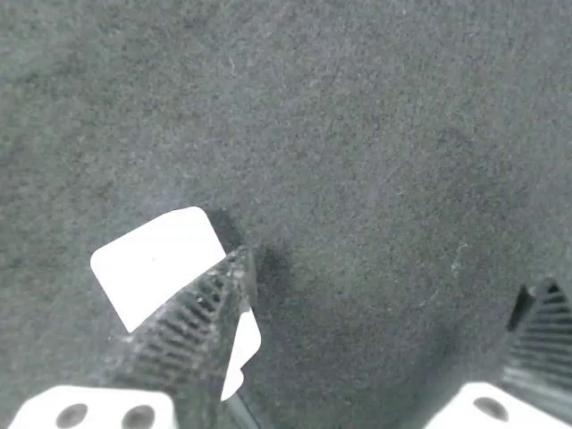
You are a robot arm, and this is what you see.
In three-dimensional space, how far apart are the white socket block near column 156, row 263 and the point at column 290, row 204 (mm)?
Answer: Straight line: 46 millimeters.
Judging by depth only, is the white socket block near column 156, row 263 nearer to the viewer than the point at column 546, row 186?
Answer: yes
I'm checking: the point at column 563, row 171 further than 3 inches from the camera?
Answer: yes
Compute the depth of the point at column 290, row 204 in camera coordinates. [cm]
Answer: It's about 13.2 centimeters away.
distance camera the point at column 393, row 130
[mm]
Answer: That's 135 millimeters.
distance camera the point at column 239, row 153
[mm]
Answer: Maybe 128 millimeters.
